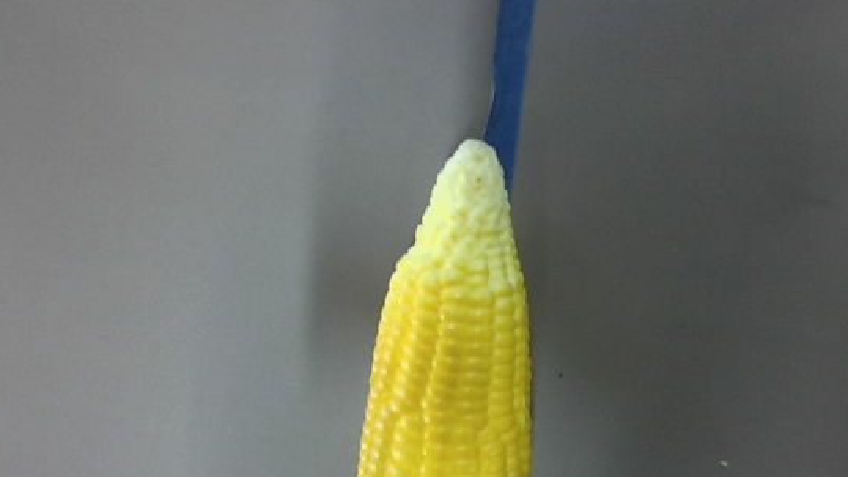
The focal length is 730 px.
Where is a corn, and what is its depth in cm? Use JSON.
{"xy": [444, 463], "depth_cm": 18.2}
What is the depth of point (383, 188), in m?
0.22
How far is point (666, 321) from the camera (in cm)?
22.2
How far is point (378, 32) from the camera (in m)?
0.21
